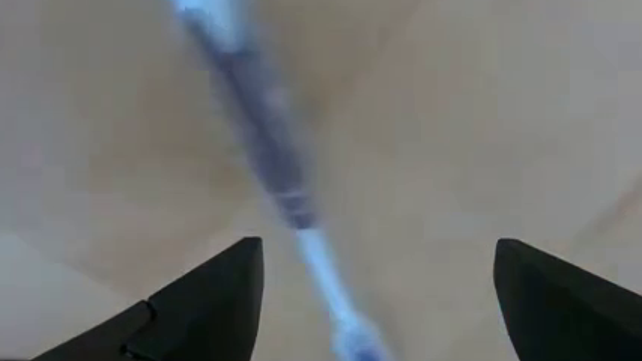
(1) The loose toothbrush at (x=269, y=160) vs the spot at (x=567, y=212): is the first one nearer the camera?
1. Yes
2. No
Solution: 1.
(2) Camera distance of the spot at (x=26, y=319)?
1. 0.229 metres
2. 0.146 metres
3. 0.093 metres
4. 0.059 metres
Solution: 2.
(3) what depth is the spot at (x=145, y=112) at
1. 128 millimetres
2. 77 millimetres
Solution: 1.
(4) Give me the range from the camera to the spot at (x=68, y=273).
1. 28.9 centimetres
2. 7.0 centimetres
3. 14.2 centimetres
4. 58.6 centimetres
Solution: 3.
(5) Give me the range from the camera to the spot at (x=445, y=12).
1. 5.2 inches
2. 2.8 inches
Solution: 1.
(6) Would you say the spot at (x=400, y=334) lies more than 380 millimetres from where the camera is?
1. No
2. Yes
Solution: 1.
